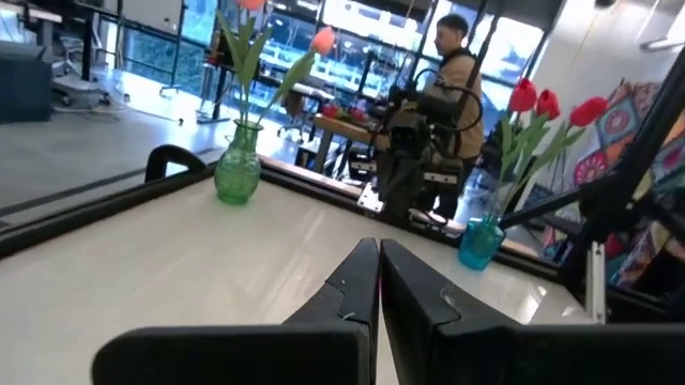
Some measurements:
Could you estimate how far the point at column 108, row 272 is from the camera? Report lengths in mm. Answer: 347 millimetres
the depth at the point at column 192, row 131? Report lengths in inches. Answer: 151.9 inches
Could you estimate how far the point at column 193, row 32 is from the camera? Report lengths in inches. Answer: 189.9 inches
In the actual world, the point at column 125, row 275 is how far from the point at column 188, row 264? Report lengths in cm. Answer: 6.5 centimetres
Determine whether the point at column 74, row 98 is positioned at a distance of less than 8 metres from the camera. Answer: yep
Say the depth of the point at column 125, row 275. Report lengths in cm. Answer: 35.1 centimetres
